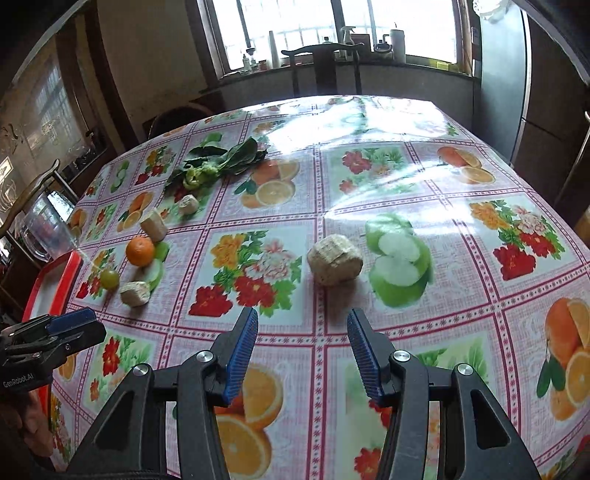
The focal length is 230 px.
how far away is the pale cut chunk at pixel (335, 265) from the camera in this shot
Approximately 144 millimetres
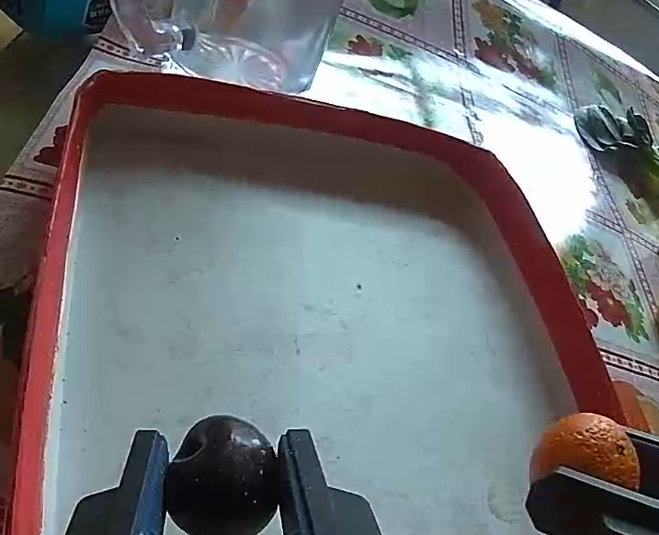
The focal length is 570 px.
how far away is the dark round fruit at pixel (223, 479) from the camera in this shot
Approximately 108 millimetres
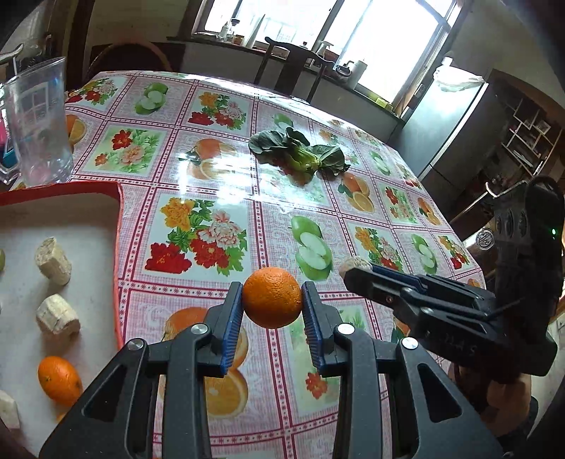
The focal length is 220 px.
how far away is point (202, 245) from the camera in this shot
Approximately 196 millimetres
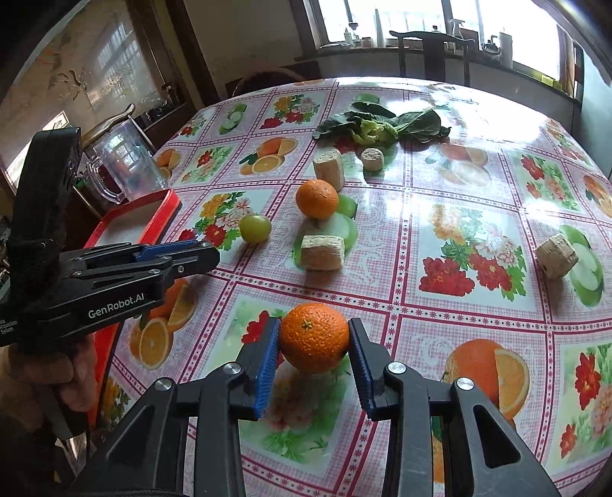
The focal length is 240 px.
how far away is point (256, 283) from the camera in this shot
Approximately 175 millimetres
